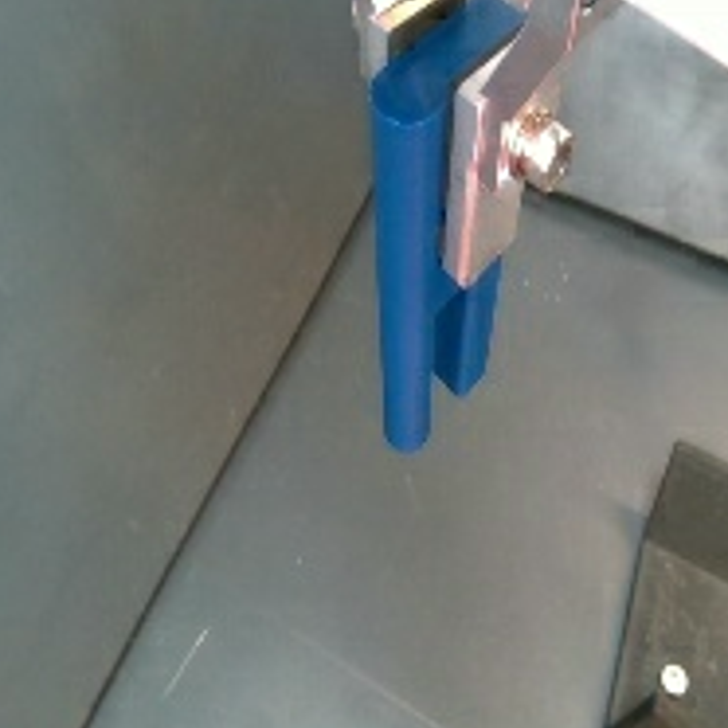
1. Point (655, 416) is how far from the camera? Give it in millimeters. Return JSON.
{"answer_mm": 327}
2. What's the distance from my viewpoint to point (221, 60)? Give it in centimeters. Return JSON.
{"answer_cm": 33.5}
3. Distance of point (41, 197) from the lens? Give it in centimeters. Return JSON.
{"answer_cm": 27.9}
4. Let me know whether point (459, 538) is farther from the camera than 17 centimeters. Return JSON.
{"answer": true}
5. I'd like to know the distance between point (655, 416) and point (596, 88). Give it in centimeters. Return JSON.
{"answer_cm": 15.6}
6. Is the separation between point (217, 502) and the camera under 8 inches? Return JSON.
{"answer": false}
